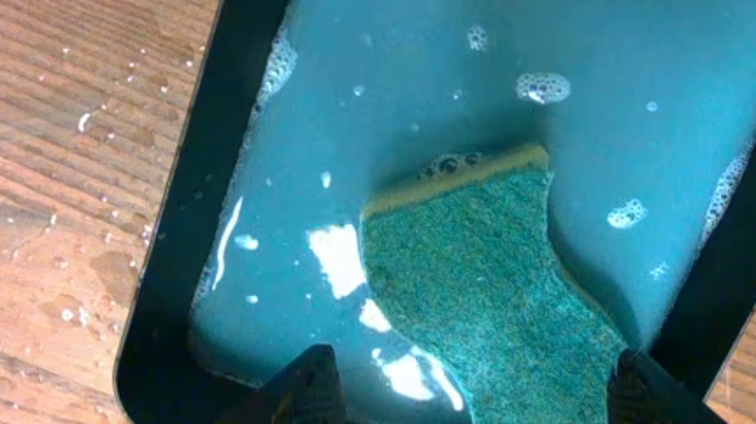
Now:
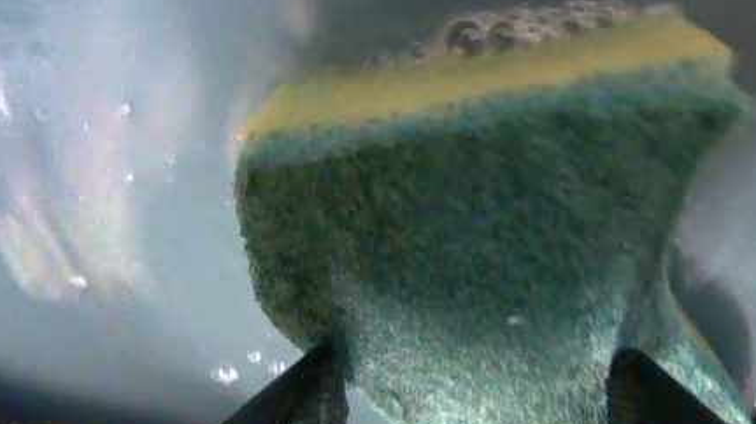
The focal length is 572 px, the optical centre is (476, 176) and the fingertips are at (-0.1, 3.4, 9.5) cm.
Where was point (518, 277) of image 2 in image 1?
[478, 259]
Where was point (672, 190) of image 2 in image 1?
[534, 213]
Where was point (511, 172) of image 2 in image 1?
[466, 213]
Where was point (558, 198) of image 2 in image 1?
[487, 222]
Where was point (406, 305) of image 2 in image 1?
[433, 281]
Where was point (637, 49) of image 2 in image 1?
[513, 160]
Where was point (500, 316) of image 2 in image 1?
[473, 278]
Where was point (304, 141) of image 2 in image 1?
[386, 214]
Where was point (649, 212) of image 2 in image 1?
[527, 225]
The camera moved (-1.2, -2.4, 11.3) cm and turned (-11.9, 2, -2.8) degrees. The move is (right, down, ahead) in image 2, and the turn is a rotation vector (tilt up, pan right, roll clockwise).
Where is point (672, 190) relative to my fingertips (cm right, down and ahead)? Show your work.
In image 1: (534, 213)
Lens distortion: small
With the camera's turn undone = (534, 213) rotated by (11.9, -2, 2.8) degrees = (515, 96)
Shift in x = 515 - 672 = -157 px
Pixels from centre = 515 - 476 = 39 px
Depth = (focal length · move right - pixels from centre · move ahead) / shift = (572 · (-1.2) - 39 · 11.3) / (-157) = (-686.4 - 440.7) / (-157) = -1127.1 / (-157) = 7.2 cm
Right of the camera = (x - centre x) · depth / focal length = (672 - 476) · 7.2 / 572 = 2.5 cm
Down from the camera = (y - centre y) · depth / focal length = (190 - 176) · 7.2 / 572 = 0.2 cm
From the fingertips = (right, down, depth) - fingertips = (2.5, 0.2, 7.2) - (-0.1, 3.4, 9.5) = (2.6, -3.2, -2.3) cm
If I closed now, would that point be between the fingertips? no
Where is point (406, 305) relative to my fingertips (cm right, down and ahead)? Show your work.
In image 1: (433, 281)
Lens distortion: small
With the camera's turn undone = (433, 281) rotated by (11.9, -2, 2.8) degrees = (411, 159)
Shift in y = 159 - 305 = -146 px
Pixels from centre = 159 - 176 = -17 px
Depth = (focal length · move down - pixels from centre · move ahead) / shift = (572 · (-2.4) - (-17) · 11.3) / (-146) = (-1372.8 - (-192.1)) / (-146) = -1180.7 / (-146) = 8.1 cm
Right of the camera = (x - centre x) · depth / focal length = (406 - 476) · 8.1 / 572 = -1.0 cm
Down from the camera = (y - centre y) · depth / focal length = (305 - 176) · 8.1 / 572 = 1.8 cm
From the fingertips = (right, down, depth) - fingertips = (-1.0, 1.8, 8.1) - (-0.1, 3.4, 9.5) = (-0.9, -1.6, -1.4) cm
If I closed now, would that point be between the fingertips? no
